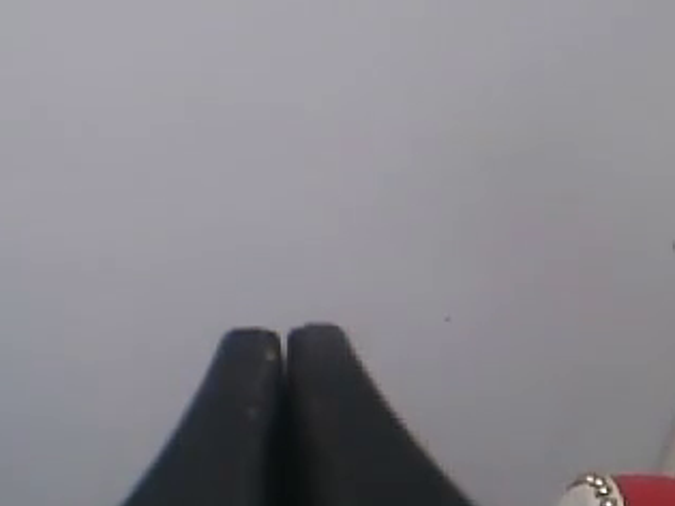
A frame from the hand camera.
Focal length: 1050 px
Which is farther from the spot the photo was taken from, pixel x=273, y=125 or pixel x=223, y=492? Tell me briefly. Farther: pixel x=273, y=125
Work out how far pixel x=528, y=18 is from the camera's viewpoint. Roughly is fine. Answer in a sentence. It's about 64 centimeters away.
If I'm looking through this camera, how far away is pixel x=296, y=67? Roughly is fine. Answer in a sentence. I'd estimate 65 centimeters.
From where this photo was taken, how far away is pixel x=16, y=367? Roughly is fine. Tell me briefly. 73 centimeters.
Pixel x=382, y=187 is how far from the camera? Roughly is fine. Answer in a sentence. The depth is 68 centimeters.
How far does pixel x=273, y=125 sit from pixel x=223, y=492? Roughly is fine. Tell me briefly. Estimated: 59 centimeters.
Is pixel x=28, y=271 less than 90 centimeters from the camera? yes
